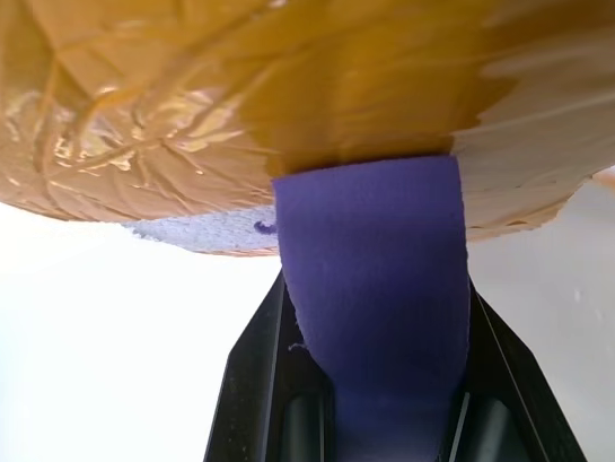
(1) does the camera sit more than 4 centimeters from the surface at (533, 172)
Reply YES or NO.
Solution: YES
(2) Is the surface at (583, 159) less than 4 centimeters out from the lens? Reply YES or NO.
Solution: NO
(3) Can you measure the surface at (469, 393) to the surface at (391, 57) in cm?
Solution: 4.5
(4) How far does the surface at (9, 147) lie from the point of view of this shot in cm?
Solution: 6.8
